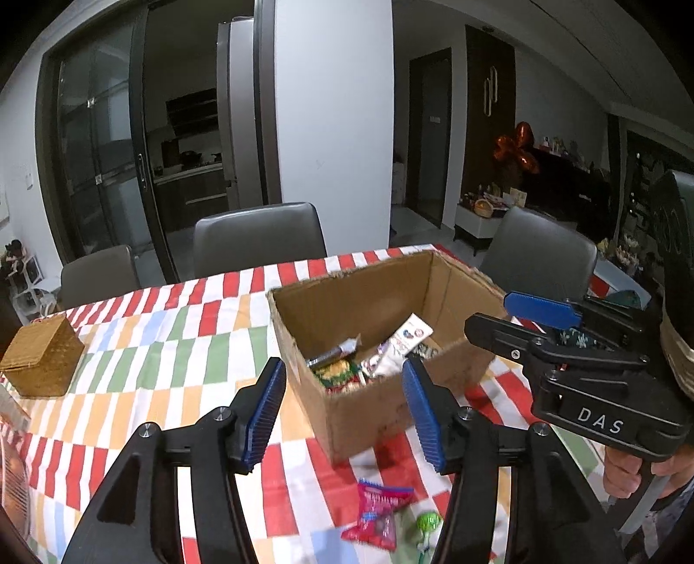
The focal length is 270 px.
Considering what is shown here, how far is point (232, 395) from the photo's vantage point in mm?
329

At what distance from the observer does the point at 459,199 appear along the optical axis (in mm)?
2342

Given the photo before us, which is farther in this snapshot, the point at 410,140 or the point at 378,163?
the point at 410,140

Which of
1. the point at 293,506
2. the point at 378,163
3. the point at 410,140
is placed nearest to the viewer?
the point at 293,506

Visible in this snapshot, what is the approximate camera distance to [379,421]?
8.78 inches

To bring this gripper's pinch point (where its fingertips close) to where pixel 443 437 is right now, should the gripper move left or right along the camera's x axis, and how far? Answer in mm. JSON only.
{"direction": "right", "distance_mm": 31}

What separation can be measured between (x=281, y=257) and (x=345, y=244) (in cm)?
82.1

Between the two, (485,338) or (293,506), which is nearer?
(485,338)

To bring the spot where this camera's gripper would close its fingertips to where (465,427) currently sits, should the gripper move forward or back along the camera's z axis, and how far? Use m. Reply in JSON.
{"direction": "back", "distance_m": 0.061}

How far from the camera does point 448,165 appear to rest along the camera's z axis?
7.794 ft

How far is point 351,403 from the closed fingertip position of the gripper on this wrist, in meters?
0.06

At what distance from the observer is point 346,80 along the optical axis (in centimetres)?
98.1

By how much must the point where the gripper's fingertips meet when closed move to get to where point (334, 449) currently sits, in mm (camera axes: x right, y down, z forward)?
(-9, 109, 90)

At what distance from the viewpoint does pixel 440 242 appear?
249.7 centimetres

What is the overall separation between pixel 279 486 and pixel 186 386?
209 millimetres

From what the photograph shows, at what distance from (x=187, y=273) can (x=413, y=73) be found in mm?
3471

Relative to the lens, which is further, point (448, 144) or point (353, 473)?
point (448, 144)

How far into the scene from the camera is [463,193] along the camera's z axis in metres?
2.28

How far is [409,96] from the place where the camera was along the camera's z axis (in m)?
2.65

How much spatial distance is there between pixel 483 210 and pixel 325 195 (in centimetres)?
153.2

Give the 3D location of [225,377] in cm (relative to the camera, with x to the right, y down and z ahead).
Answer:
(-17.5, 12.1, 35.5)

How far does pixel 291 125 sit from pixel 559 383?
1.34m

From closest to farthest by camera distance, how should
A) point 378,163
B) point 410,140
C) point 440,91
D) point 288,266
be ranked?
1. point 288,266
2. point 378,163
3. point 440,91
4. point 410,140

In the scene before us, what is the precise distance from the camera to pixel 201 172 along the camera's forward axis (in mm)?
2608

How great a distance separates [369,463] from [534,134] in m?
3.35

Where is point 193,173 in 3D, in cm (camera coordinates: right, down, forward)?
(-179.2, -145.7, 257.5)

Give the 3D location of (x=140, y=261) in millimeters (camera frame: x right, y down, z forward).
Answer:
(-1297, -215, 1332)
